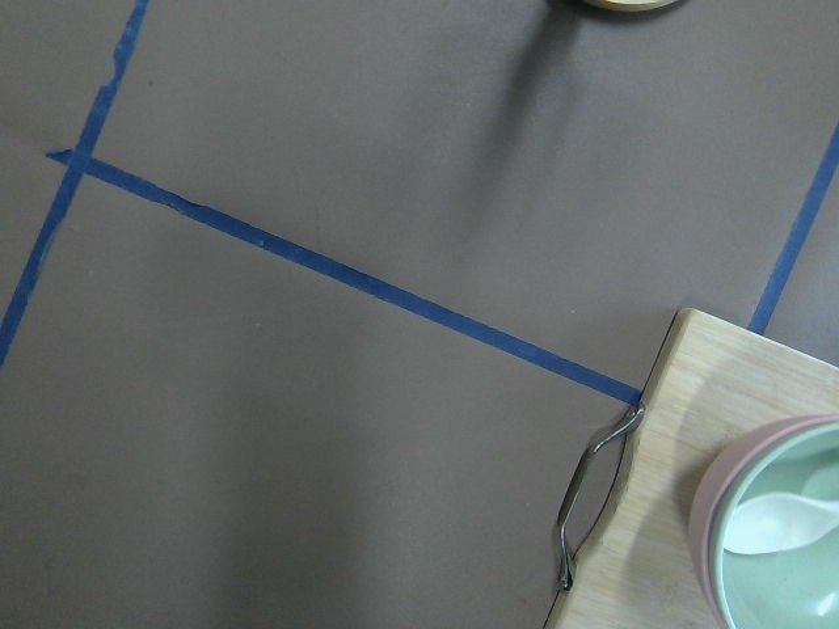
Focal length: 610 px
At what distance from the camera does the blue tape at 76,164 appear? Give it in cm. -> Approximately 34.6 cm
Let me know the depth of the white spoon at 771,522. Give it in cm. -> Approximately 31.4 cm
